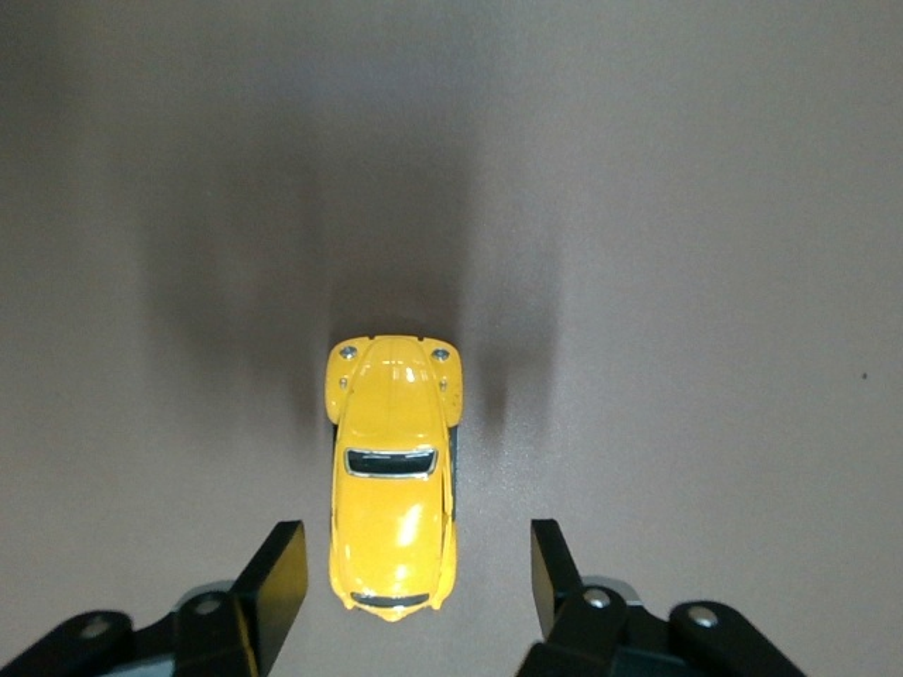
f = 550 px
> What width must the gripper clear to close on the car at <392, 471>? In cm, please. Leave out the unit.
3.8
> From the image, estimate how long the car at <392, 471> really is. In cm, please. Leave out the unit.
9.4
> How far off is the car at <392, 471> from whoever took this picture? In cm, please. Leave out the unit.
16.4
